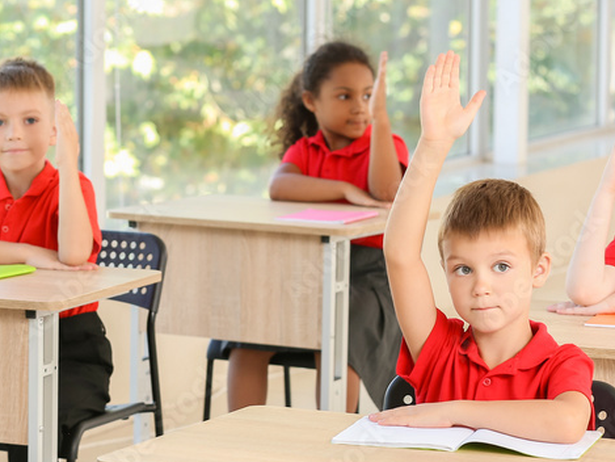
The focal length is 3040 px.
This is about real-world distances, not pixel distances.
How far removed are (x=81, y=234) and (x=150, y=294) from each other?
370 millimetres

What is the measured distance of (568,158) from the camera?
1315 cm

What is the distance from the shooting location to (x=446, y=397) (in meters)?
4.27

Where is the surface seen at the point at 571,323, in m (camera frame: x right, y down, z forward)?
(0.47, 0.17, 5.45)

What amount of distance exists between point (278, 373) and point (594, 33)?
4027 millimetres

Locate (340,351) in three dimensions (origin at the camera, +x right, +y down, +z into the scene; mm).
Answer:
(79, 290, 7335)

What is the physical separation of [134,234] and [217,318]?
0.68 metres

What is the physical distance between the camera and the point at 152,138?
31.5 feet

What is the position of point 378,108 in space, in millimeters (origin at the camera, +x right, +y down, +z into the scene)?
(183, -318, 7877)

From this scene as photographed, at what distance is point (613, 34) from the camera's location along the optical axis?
1478cm

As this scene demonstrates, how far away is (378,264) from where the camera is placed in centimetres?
783

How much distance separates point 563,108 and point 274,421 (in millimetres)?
10071

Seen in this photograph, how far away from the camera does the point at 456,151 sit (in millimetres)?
12773

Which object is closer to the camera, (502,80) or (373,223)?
(373,223)

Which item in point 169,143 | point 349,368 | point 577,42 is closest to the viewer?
point 349,368

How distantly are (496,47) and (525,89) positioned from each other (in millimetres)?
217

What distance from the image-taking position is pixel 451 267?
13.8 ft

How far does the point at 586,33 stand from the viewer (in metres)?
14.3

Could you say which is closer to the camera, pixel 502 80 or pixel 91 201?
pixel 91 201

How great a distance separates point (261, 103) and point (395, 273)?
20.9 ft

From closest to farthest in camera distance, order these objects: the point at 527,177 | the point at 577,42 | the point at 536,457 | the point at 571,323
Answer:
the point at 536,457
the point at 571,323
the point at 527,177
the point at 577,42

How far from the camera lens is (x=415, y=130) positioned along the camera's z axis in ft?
40.0

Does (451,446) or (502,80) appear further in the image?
(502,80)
